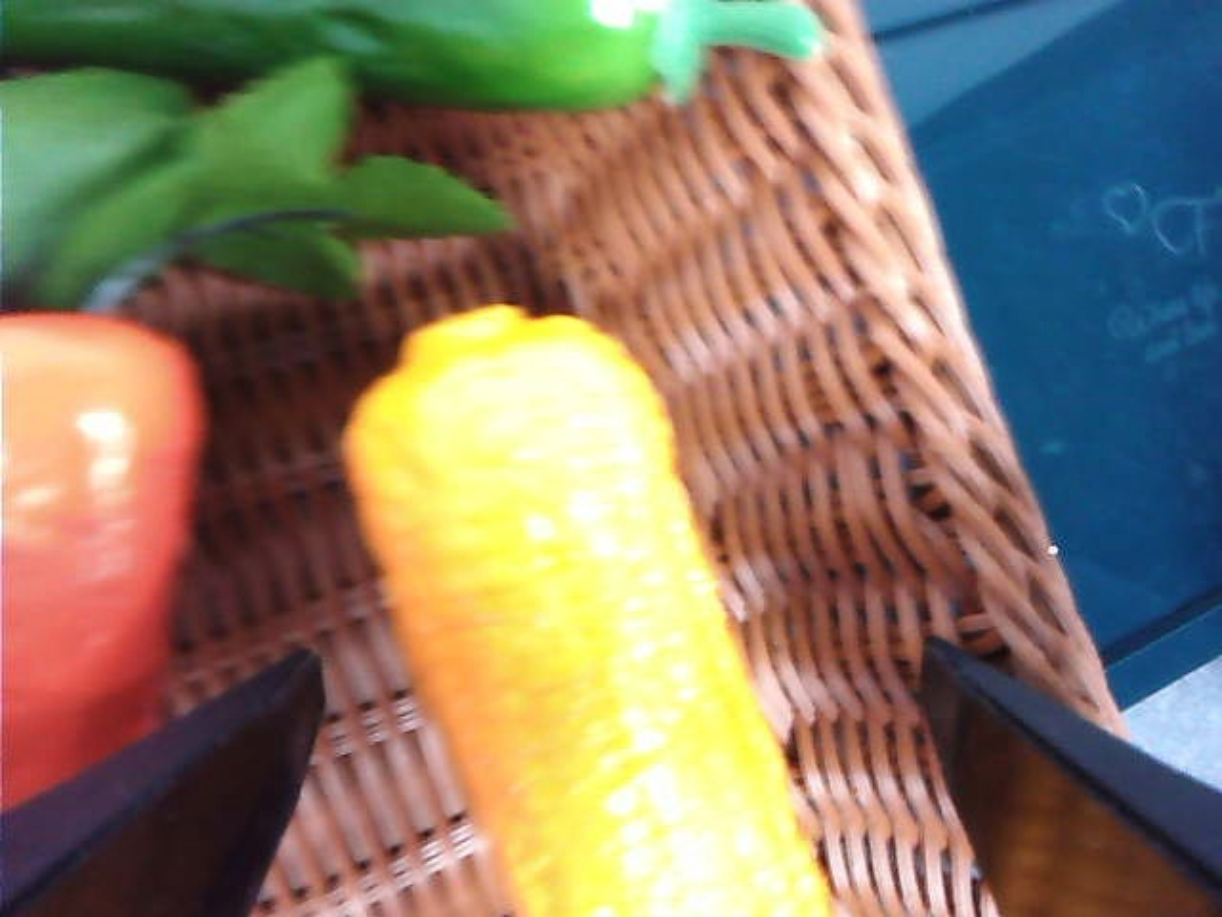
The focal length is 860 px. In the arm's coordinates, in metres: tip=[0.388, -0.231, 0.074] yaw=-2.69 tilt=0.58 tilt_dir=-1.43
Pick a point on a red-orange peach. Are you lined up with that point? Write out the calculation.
Red-orange peach: at (86, 535)
Going straight down, the gripper lands at: (632, 667)
Offset right in the picture ~ -0.071 m
Offset up in the picture ~ 0.018 m
Picture right, in the arm's axes = (cos(yaw), sin(yaw)) = (cos(-2.69), sin(-2.69)) = (-0.900, -0.436)
Picture up, in the arm's axes = (-sin(yaw), cos(yaw)) = (0.436, -0.900)
Move = offset right * picture right + offset up * picture up = -0.071 * (-0.900, -0.436) + 0.018 * (0.436, -0.900) = (0.072, 0.015) m
Target = tip + move = (0.388, -0.231) + (0.072, 0.015) = (0.460, -0.216) m
Length of the move = sqrt(0.072**2 + 0.015**2) = 0.074 m
Lined up (within 0.02 m)? 0.074 >= 0.02, so no
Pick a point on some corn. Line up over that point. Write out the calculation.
Corn: at (573, 631)
Going straight down, the gripper lands at: (632, 667)
Offset right in the picture ~ -0.009 m
Offset up in the picture ~ 0.006 m
Picture right, in the arm's axes = (cos(yaw), sin(yaw)) = (cos(-2.69), sin(-2.69)) = (-0.900, -0.436)
Picture up, in the arm's axes = (-sin(yaw), cos(yaw)) = (0.436, -0.900)
Move = offset right * picture right + offset up * picture up = -0.009 * (-0.900, -0.436) + 0.006 * (0.436, -0.900) = (0.011, -0.001) m
Target = tip + move = (0.388, -0.231) + (0.011, -0.001) = (0.399, -0.232) m
Length of the move = sqrt(0.011**2 + (-0.001)**2) = 0.011 m
Lined up to begin with (within 0.02 m)? 0.011 < 0.02, so yes
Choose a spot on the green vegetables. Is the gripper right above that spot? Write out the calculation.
Green vegetables: at (289, 213)
Going straight down, the gripper lands at: (632, 667)
Offset right in the picture ~ -0.051 m
Offset up in the picture ~ 0.066 m
Picture right, in the arm's axes = (cos(yaw), sin(yaw)) = (cos(-2.69), sin(-2.69)) = (-0.900, -0.436)
Picture up, in the arm's axes = (-sin(yaw), cos(yaw)) = (0.436, -0.900)
Move = offset right * picture right + offset up * picture up = -0.051 * (-0.900, -0.436) + 0.066 * (0.436, -0.900) = (0.075, -0.037) m
Target = tip + move = (0.388, -0.231) + (0.075, -0.037) = (0.463, -0.268) m
Length of the move = sqrt(0.075**2 + (-0.037)**2) = 0.084 m
Lined up (within 0.02 m)? 0.084 >= 0.02, so no
